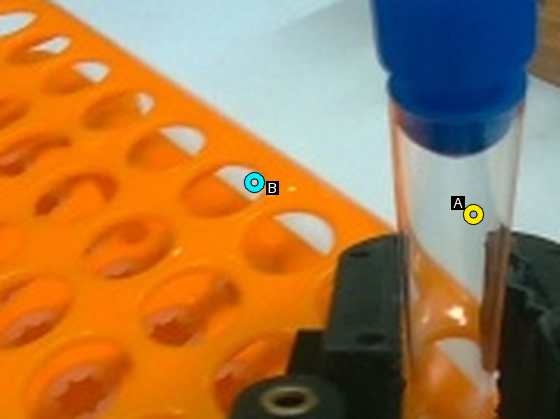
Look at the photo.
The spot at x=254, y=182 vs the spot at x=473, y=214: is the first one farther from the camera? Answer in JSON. {"value": true}
